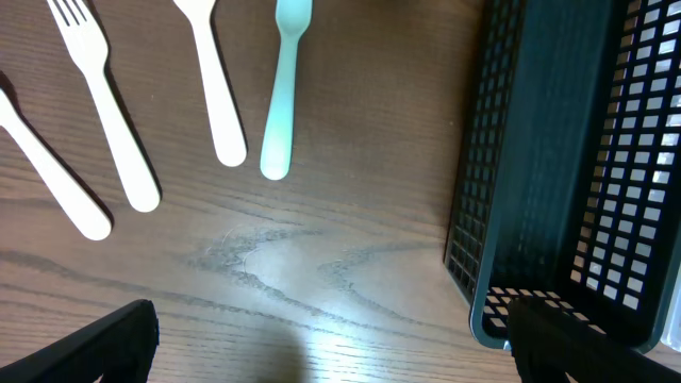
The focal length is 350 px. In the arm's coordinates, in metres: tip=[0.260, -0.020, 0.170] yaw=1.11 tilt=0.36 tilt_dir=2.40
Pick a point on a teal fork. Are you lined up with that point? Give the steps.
Teal fork: pixel (280, 122)
Spot straight below the gripper: (318, 208)
Gap right in the image ≈ -0.029 m
Gap up in the image ≈ 0.067 m
Image right, in the arm's axes = (cos(yaw), sin(yaw)) = (cos(1.11), sin(1.11)) = (0.445, 0.896)
Image up, in the arm's axes = (-sin(yaw), cos(yaw)) = (-0.896, 0.445)
Move = gap right · image right + gap up · image up = -0.029 · (0.445, 0.896) + 0.067 · (-0.896, 0.445) = (-0.073, 0.004) m
Target = tip + move = (0.260, -0.020) + (-0.073, 0.004) = (0.187, -0.016) m
Distance to move = √((-0.073)² + 0.004²) = 0.073 m
Lined up (within 0.02 m)? 0.073 ≥ 0.02, so no
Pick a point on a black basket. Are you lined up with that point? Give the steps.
Black basket: pixel (564, 232)
Spot straight below the gripper: (318, 208)
Gap right in the image ≈ 0.208 m
Gap up in the image ≈ -0.022 m
Image right, in the arm's axes = (cos(yaw), sin(yaw)) = (cos(1.11), sin(1.11)) = (0.445, 0.896)
Image up, in the arm's axes = (-sin(yaw), cos(yaw)) = (-0.896, 0.445)
Move = gap right · image right + gap up · image up = 0.208 · (0.445, 0.896) + (-0.022) · (-0.896, 0.445) = (0.112, 0.177) m
Target = tip + move = (0.260, -0.020) + (0.112, 0.177) = (0.372, 0.157) m
Distance to move = √(0.112² + 0.177²) = 0.209 m
Lined up (within 0.02 m)? 0.209 ≥ 0.02, so no
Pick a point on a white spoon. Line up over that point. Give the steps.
White spoon: pixel (83, 212)
Spot straight below the gripper: (318, 208)
Gap right in the image ≈ -0.177 m
Gap up in the image ≈ -0.001 m
Image right, in the arm's axes = (cos(yaw), sin(yaw)) = (cos(1.11), sin(1.11)) = (0.445, 0.896)
Image up, in the arm's axes = (-sin(yaw), cos(yaw)) = (-0.896, 0.445)
Move = gap right · image right + gap up · image up = -0.177 · (0.445, 0.896) + (-0.001) · (-0.896, 0.445) = (-0.078, -0.159) m
Target = tip + move = (0.260, -0.020) + (-0.078, -0.159) = (0.182, -0.179) m
Distance to move = √((-0.078)² + (-0.159)²) = 0.177 m
Already lined up (within 0.02 m)? 0.177 ≥ 0.02, so no
